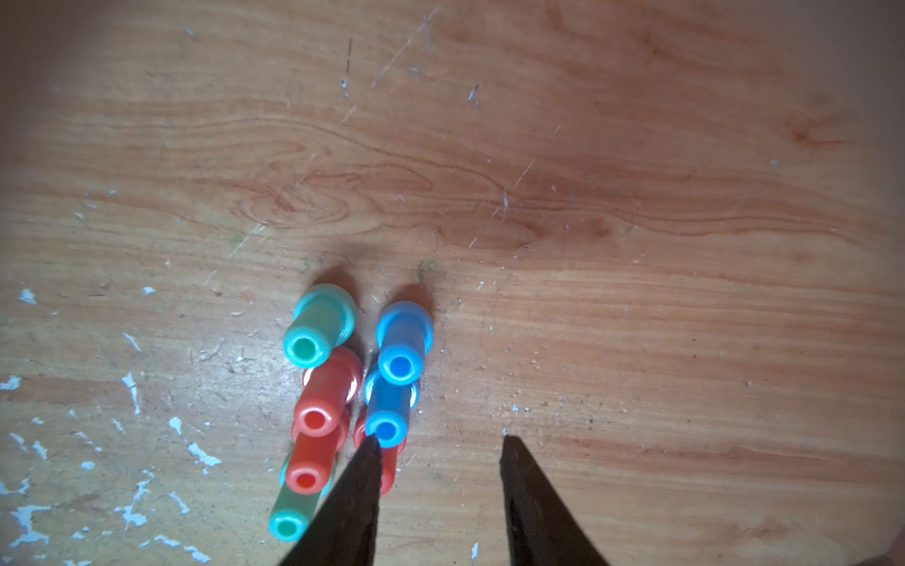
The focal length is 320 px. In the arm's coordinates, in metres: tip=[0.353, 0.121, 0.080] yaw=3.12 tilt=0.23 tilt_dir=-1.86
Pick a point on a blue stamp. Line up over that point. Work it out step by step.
Blue stamp: at (391, 411)
Where the gripper would land: (437, 351)
Gap right in the picture ≈ -0.019 m
Gap up in the picture ≈ -0.006 m
Picture right, in the arm's axes = (cos(yaw), sin(yaw)) = (cos(3.12), sin(3.12)) = (-1.000, 0.022)
Picture up, in the arm's axes = (-sin(yaw), cos(yaw)) = (-0.022, -1.000)
Move = gap right · picture right + gap up · picture up = -0.019 · (-1.000, 0.022) + (-0.006) · (-0.022, -1.000) = (0.019, 0.006) m
New position = tip + move = (0.353, 0.121) + (0.019, 0.006) = (0.372, 0.127) m
Length of the move = √(0.019² + 0.006²) = 0.01992 m
Lined up before the move (within 0.02 m)? 0.01992 < 0.02, so yes
